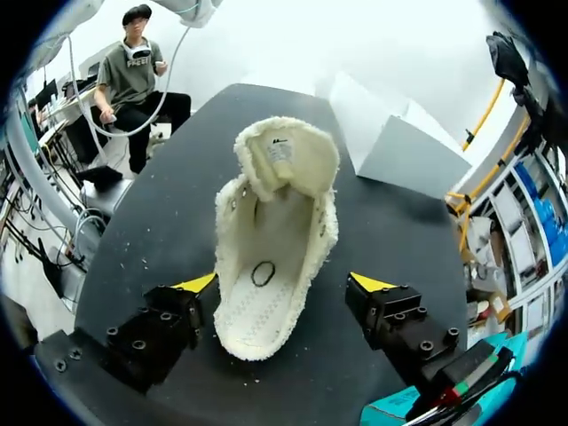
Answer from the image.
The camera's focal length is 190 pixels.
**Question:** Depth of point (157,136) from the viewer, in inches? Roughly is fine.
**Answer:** 51 in

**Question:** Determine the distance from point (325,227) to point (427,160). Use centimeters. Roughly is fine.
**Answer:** 31 cm

